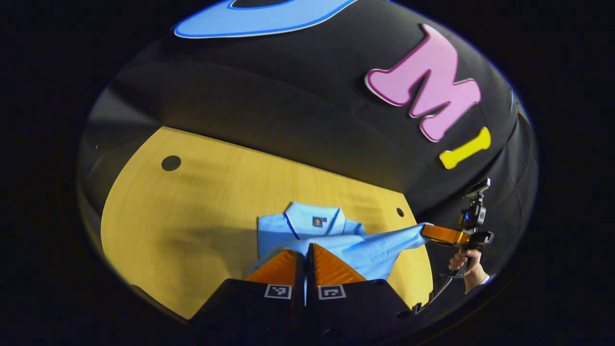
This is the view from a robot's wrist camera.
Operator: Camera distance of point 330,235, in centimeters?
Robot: 34cm, roughly.
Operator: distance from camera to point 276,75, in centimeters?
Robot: Maybe 19cm.
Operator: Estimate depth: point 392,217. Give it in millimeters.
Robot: I'd say 515mm.
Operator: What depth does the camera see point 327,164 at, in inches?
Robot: That's 18in.
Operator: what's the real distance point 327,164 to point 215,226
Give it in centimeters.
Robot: Roughly 36cm in a straight line.
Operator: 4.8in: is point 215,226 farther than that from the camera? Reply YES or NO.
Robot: YES
